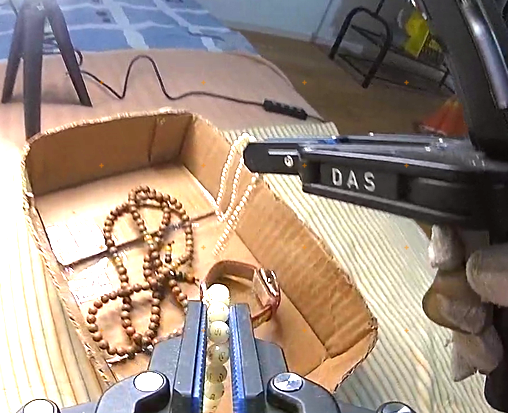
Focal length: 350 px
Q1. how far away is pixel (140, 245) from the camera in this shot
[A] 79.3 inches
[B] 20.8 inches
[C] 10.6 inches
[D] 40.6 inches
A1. [C] 10.6 inches

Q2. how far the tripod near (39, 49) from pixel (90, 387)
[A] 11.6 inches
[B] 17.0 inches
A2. [A] 11.6 inches

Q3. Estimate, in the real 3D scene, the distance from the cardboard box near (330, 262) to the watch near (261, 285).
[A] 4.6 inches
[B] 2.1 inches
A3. [B] 2.1 inches

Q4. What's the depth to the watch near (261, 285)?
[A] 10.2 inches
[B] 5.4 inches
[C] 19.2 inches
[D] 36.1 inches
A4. [A] 10.2 inches

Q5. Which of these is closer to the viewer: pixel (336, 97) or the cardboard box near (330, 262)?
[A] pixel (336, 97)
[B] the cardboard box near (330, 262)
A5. [B] the cardboard box near (330, 262)

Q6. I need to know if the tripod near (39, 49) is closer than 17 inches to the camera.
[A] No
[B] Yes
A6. [B] Yes

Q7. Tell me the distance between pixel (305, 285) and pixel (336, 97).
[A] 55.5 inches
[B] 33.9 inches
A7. [A] 55.5 inches

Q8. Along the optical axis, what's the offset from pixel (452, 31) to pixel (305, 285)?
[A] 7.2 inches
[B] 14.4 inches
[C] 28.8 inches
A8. [A] 7.2 inches

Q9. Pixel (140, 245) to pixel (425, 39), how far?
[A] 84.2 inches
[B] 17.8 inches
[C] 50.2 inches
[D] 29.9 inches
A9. [A] 84.2 inches

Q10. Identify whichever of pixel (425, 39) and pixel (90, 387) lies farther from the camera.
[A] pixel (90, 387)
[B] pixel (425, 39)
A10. [B] pixel (425, 39)

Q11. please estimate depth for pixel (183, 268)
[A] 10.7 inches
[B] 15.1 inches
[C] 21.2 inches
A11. [A] 10.7 inches

